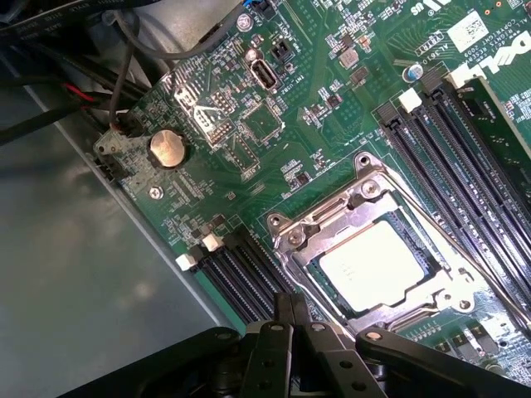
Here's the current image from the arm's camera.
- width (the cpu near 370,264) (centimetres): 4.2
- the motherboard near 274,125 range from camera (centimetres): 16.7
